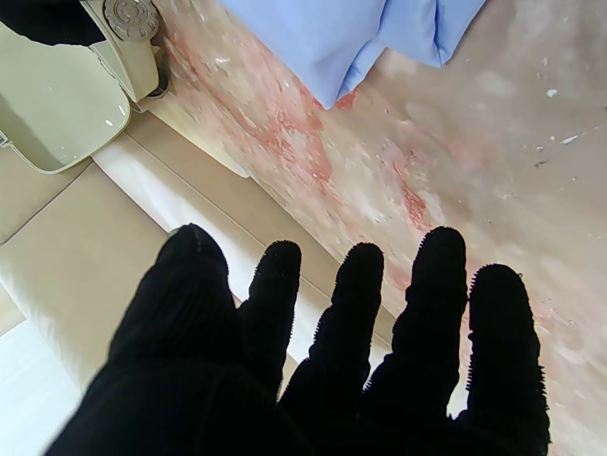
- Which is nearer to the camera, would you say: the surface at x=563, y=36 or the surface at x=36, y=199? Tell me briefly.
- Should be the surface at x=563, y=36.
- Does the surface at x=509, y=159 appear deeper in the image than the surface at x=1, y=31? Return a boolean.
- False
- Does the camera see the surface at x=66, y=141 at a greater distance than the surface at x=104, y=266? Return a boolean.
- True
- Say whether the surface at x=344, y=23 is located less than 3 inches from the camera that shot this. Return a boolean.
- False
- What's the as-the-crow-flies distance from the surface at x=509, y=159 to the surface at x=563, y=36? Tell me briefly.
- Close to 2.3 inches.
